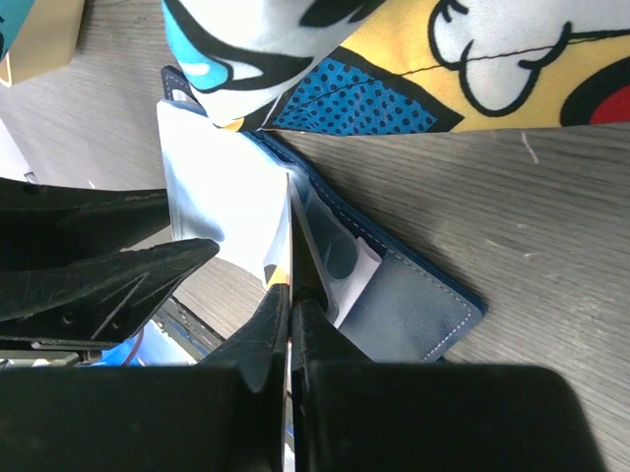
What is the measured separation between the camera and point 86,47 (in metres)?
0.25

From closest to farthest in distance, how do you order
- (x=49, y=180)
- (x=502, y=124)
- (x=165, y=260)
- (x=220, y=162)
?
(x=502, y=124) < (x=220, y=162) < (x=165, y=260) < (x=49, y=180)

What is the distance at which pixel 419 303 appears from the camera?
0.15 meters

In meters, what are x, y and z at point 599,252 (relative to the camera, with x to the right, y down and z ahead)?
(0.066, 0.004, 0.101)

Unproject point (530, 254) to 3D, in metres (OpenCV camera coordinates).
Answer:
(0.057, 0.005, 0.114)

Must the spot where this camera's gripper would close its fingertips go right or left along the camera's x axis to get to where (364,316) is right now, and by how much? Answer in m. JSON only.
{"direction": "right", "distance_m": 0.030}

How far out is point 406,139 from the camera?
0.12 meters

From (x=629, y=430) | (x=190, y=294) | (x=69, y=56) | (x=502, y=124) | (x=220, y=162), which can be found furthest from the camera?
(x=190, y=294)

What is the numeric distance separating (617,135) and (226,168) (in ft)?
0.45

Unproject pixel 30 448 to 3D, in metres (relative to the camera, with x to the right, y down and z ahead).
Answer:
(-0.020, 0.015, 0.029)

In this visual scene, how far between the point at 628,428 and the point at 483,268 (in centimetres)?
5.9

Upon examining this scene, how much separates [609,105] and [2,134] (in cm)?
83.5

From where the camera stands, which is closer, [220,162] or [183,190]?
[220,162]

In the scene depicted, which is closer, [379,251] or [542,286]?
[542,286]

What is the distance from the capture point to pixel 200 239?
217mm

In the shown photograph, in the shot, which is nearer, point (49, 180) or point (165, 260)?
point (165, 260)

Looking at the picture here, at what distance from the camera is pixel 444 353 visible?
0.528ft

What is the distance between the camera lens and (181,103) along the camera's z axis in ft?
0.59

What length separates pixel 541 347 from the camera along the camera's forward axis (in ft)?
0.42

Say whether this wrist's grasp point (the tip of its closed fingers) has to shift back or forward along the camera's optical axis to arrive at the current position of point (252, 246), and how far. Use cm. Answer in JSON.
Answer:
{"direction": "forward", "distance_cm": 5.8}

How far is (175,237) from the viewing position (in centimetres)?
23.9

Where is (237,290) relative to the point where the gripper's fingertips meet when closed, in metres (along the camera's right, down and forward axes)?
(-0.043, 0.017, 0.136)

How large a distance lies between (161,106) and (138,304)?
0.347 ft

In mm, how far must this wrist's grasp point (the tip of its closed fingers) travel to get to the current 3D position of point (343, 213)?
34

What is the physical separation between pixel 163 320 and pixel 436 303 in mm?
429

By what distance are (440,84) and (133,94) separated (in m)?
0.19

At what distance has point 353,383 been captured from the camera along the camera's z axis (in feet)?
0.11
